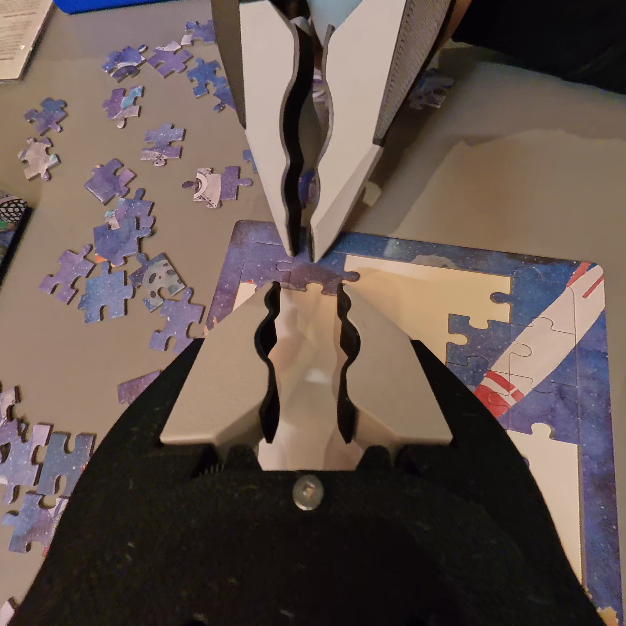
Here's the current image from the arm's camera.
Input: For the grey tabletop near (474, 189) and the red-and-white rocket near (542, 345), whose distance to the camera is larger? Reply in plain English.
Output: For the grey tabletop near (474, 189) versus the red-and-white rocket near (542, 345), the deeper object is the grey tabletop.
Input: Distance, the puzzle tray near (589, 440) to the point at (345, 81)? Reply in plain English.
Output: The puzzle tray near (589, 440) and the point at (345, 81) are 7.7 inches apart.
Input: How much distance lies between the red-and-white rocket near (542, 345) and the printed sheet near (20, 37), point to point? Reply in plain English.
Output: The vector from the red-and-white rocket near (542, 345) to the printed sheet near (20, 37) has a length of 19.4 inches.
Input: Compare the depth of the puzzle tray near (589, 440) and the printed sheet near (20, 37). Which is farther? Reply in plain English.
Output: As for the puzzle tray near (589, 440) and the printed sheet near (20, 37), the farther away is the printed sheet.
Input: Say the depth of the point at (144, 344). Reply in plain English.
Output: Measured from the camera, the point at (144, 344) is 6.4 inches away.
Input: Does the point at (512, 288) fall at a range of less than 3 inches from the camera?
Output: No.
